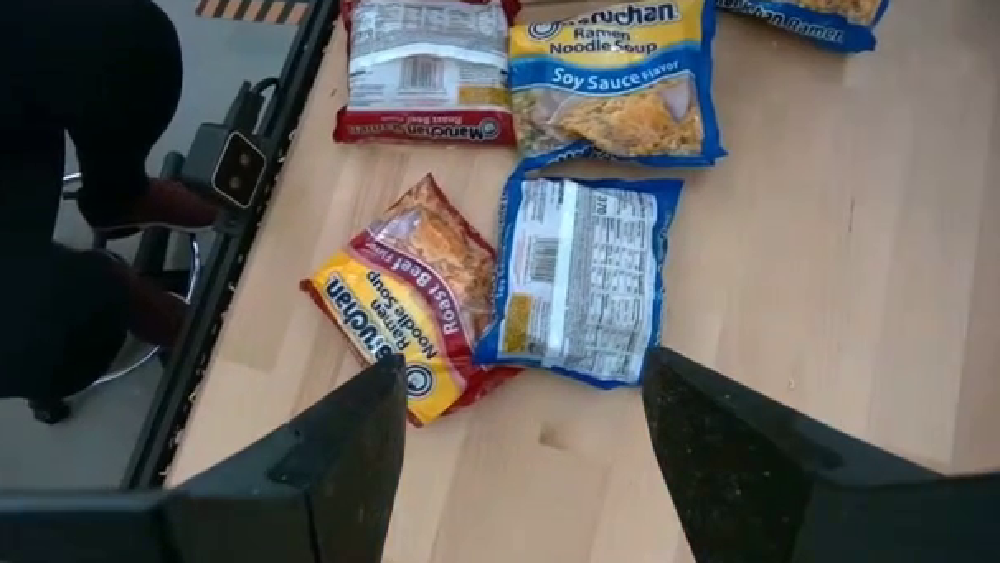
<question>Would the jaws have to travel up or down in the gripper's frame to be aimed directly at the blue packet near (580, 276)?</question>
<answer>down</answer>
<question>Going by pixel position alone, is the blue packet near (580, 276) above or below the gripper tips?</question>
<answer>above</answer>
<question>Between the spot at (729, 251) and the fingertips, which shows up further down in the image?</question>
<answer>the fingertips</answer>
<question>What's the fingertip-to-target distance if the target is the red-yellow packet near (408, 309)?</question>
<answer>roughly 22.6 cm</answer>
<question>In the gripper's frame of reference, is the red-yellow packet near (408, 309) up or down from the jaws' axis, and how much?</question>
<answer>down by 6.9 cm</answer>
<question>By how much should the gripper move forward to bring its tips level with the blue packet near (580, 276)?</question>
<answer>roughly 20.8 cm</answer>
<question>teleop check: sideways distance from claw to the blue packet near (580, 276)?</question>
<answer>right by 5.4 cm</answer>
